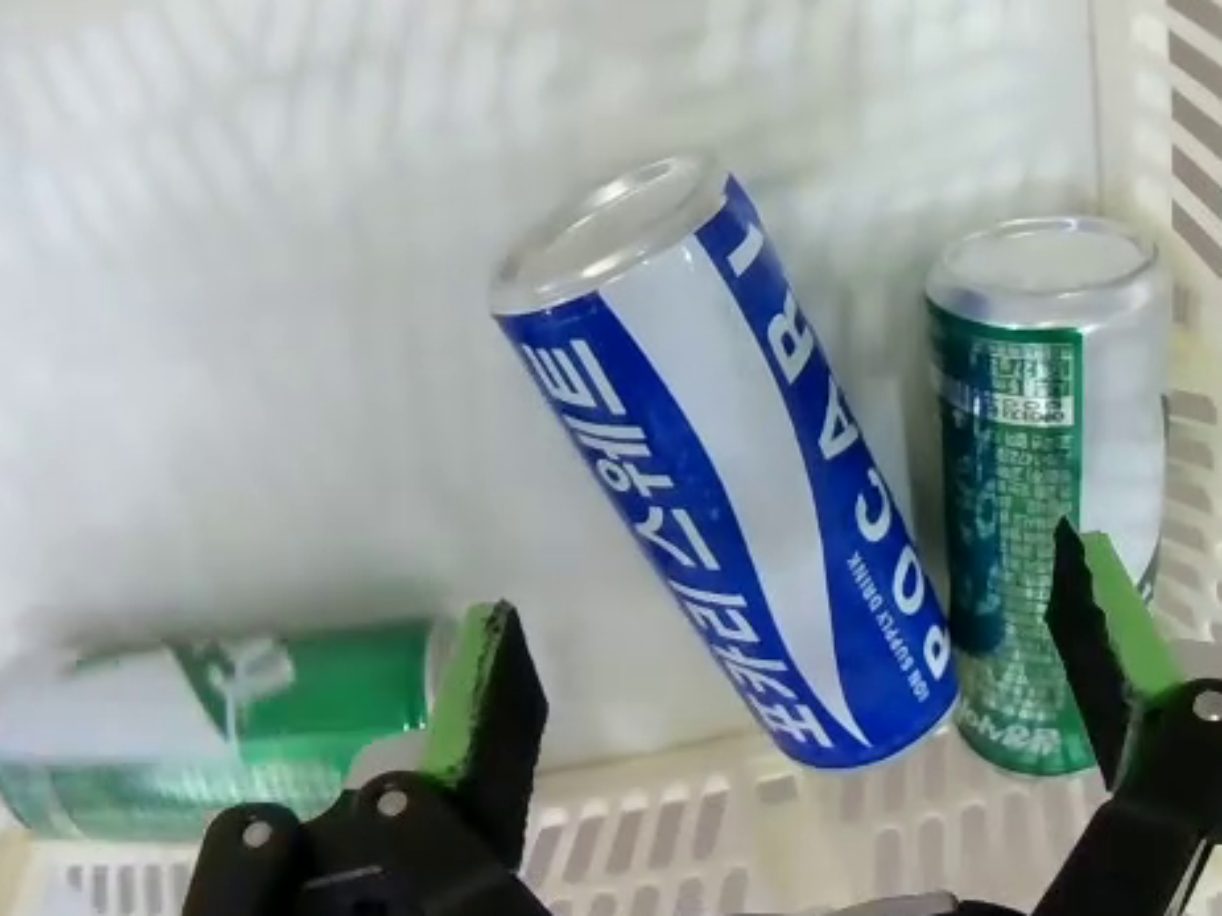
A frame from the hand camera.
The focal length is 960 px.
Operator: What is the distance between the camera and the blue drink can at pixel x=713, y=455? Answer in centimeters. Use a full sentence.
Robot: Relative to the camera, the blue drink can at pixel x=713, y=455 sits at a depth of 16.4 centimeters.
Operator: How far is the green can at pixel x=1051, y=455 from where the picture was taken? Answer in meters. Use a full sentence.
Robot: From the lens, the green can at pixel x=1051, y=455 is about 0.183 meters away.
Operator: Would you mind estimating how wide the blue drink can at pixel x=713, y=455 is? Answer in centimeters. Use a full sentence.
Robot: The real-world width of the blue drink can at pixel x=713, y=455 is close to 4.7 centimeters.
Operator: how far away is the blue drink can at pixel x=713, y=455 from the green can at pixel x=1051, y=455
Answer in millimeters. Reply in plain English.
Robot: Straight-line distance, the green can at pixel x=1051, y=455 to the blue drink can at pixel x=713, y=455: 68 millimeters.
